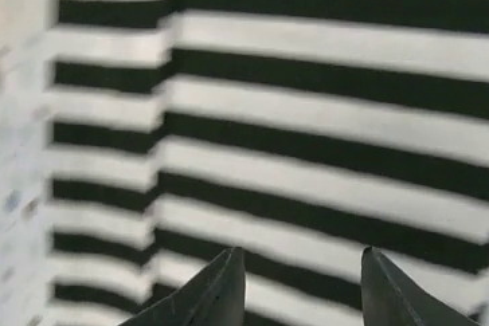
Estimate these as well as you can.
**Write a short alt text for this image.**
Two dark gripper fingers in front of dark-and-white striped fabric.

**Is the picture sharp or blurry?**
Blurry, with soft edges.

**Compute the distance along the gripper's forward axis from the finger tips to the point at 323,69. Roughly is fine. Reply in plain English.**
Approx. 5 inches.

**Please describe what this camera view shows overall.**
Striped fabric with wide dark and white bands fills most of the view, with a fold or overlap running down its left part. A pale surface with faint coloured marks shows along the left edge. Two dark gripper fingers reach in from the bottom.

